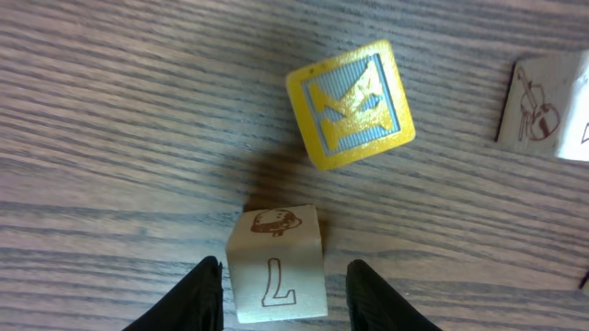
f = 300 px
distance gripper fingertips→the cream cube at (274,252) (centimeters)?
Roughly 1.1 cm

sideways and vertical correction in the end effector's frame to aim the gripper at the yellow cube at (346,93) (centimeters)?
1.5 cm right, 5.5 cm up

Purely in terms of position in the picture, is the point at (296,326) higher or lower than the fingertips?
Lower

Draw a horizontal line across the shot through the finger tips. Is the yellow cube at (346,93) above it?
Yes

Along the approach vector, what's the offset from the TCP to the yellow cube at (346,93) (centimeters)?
Roughly 1.1 cm

